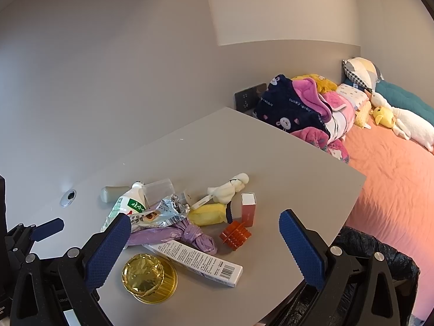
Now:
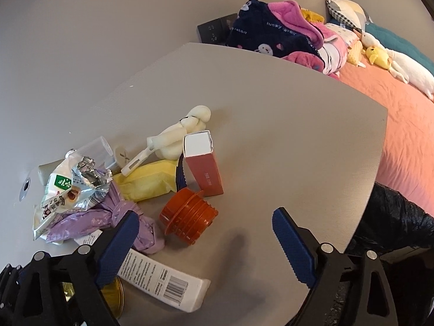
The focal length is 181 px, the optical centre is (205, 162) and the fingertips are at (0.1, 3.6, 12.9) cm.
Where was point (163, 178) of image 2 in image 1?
[219, 214]
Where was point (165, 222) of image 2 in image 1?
[223, 237]
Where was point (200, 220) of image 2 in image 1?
[243, 237]
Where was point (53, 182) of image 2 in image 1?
[126, 203]
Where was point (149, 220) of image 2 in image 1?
[208, 236]
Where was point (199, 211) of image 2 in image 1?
[242, 233]
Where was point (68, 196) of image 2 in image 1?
[146, 216]
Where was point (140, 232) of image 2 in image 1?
[205, 242]
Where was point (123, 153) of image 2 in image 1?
[189, 194]
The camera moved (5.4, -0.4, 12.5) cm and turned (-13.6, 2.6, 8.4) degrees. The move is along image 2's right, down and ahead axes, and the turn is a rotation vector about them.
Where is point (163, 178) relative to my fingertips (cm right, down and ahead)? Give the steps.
In image 1: (219, 214)
Lens distortion: small
With the camera's turn undone = (219, 214) rotated by (13.6, -2.6, -8.4) degrees = (214, 168)
Shift in x = 214 - 163 = 51 px
Pixels from centre = 214 - 205 = 9 px
Depth = (focal length × move right - pixels from centre × move ahead) / shift = (181 × 5.4 - 9 × 12.5) / 51 = (977.4 - 112.5) / 51 = 864.9 / 51 = 17.0 cm
Right of the camera ≈ -4.1 cm
Down from the camera ≈ 1.5 cm
From the fingertips = (right, down, depth) - fingertips = (-4.1, 1.5, 17.0) - (0.1, 3.6, 12.9) = (-4.2, -2.1, 4.1) cm
Would closing now pinch that exact spot? no
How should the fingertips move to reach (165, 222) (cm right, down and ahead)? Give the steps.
In image 1: (223, 237)
Lens distortion: too large to triangulate
Estimated depth ≈ 12.6 cm
Right of the camera ≈ -2.9 cm
Down from the camera ≈ 4.4 cm
From the fingertips = (right, down, depth) - fingertips = (-2.9, 4.4, 12.6) - (0.1, 3.6, 12.9) = (-3.0, 0.8, -0.3) cm
Would closing now pinch that exact spot? maybe
